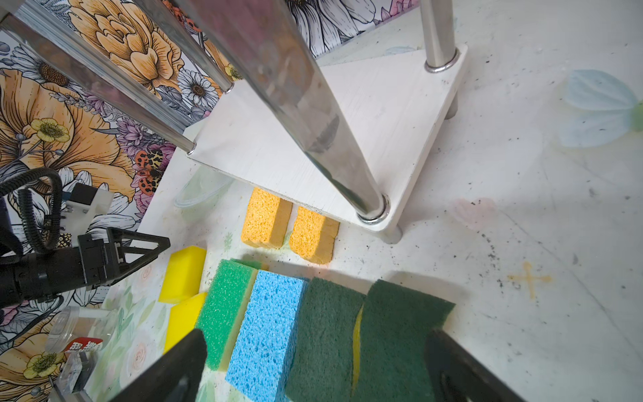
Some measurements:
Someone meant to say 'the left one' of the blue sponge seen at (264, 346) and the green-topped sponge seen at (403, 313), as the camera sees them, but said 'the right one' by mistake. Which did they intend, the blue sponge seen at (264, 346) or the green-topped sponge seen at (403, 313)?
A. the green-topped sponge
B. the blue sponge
B

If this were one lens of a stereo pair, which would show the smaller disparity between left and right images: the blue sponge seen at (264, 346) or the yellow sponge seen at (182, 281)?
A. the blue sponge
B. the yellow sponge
B

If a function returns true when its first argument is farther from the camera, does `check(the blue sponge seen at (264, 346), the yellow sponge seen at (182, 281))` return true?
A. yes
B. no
B

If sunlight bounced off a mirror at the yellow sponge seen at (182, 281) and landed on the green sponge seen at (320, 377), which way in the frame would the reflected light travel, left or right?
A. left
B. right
B

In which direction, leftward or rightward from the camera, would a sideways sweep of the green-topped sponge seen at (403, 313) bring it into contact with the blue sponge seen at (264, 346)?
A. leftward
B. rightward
A

